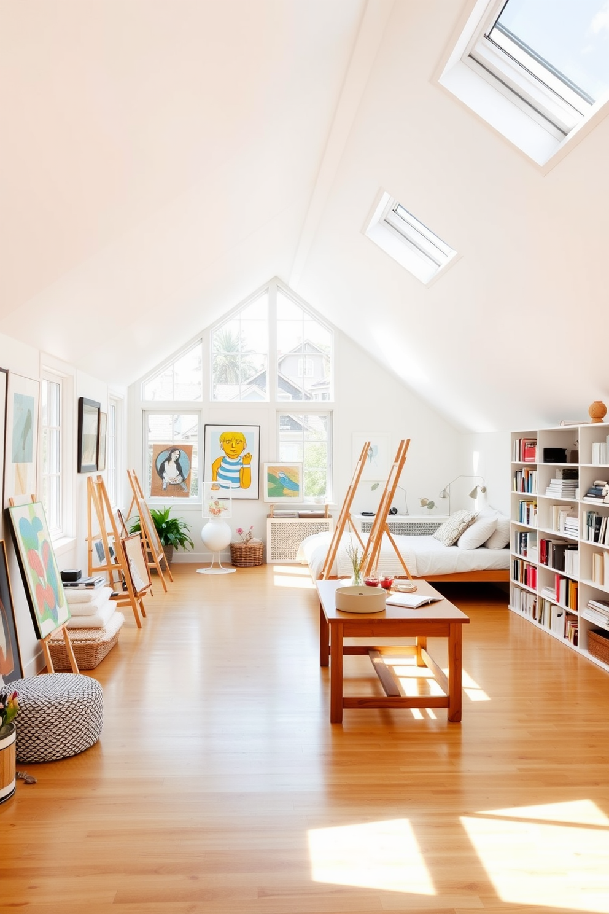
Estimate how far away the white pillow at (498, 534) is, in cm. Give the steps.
Opposite edges: (507, 517), (491, 549)
Actual size: about 35.3 cm
Size in the image = sqrt((507 - 491)^2 + (549 - 517)^2) = 36 px
Focal length: about 690 px
Distance = focal length * actual size / size in the image = 690 * 35.3 / 36 = 676.6 cm
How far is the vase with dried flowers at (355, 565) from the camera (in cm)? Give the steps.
Opposite edges: (350, 540), (359, 585)
Actual size: about 27.8 cm
Size in the image = sqrt((359 - 350)^2 + (585 - 540)^2) = 46 px
Distance = focal length * actual size / size in the image = 690 * 27.8 / 46 = 417.0 cm
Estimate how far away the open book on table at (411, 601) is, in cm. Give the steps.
Opposite edges: (386, 598), (438, 601)
Actual size: about 30.5 cm
Size in the image = sqrt((438 - 386)^2 + (601 - 598)^2) = 52 px
Distance = focal length * actual size / size in the image = 690 * 30.5 / 52 = 404.7 cm
